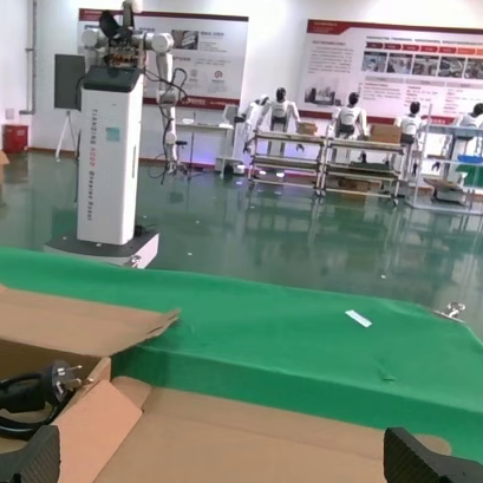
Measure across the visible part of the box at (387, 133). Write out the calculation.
Actual size ≈ 36.1 cm
Edges: (370, 131), (401, 135)
Size in pixels = sqrt((401 - 370)^2 + (135 - 131)^2) = 31 px
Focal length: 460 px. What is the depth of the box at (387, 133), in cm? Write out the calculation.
Distance = focal length * actual size / size in pixels = 460 * 36.1 / 31 = 535.7 cm
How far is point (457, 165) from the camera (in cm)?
559.4
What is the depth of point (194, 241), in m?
3.767
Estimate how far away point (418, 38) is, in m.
5.880
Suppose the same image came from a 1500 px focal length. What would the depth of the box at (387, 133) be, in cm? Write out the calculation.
Distance = focal length * actual size / size in pixels = 1500 * 36.1 / 31 = 1746.8 cm
